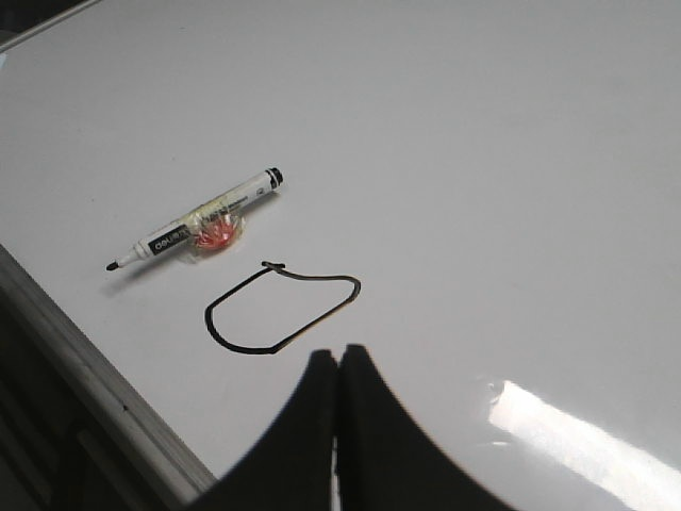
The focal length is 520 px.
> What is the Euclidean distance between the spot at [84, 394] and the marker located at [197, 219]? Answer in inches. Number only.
5
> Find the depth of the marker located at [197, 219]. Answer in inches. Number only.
15
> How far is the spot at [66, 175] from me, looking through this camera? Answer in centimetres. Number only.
46
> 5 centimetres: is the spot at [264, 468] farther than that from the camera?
Yes.
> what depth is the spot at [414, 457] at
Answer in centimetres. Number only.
7
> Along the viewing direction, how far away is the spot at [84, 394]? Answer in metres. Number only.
0.32
